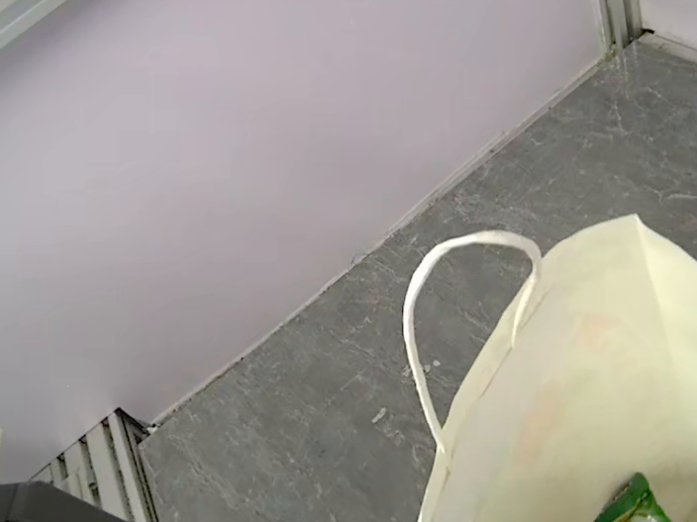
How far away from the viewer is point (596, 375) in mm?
335

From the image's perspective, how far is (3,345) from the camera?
65.0cm

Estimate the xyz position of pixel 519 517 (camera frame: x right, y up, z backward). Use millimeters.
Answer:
(89, -125, -347)

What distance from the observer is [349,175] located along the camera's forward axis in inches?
28.95

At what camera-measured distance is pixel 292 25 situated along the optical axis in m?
0.62

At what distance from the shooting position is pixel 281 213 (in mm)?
717

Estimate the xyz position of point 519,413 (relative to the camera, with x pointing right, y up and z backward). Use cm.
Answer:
(8.1, -6.7, -31.3)

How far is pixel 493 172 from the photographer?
735mm

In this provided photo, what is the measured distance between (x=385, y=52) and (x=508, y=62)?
166 millimetres

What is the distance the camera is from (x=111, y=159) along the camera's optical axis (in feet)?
2.00

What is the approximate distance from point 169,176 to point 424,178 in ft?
0.98

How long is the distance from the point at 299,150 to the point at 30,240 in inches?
10.64

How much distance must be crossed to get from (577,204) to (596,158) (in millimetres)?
60

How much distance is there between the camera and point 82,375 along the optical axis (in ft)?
2.32

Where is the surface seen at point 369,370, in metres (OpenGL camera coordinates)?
(0.022, -0.099, -0.649)

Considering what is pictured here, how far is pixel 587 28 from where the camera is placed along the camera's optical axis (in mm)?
790
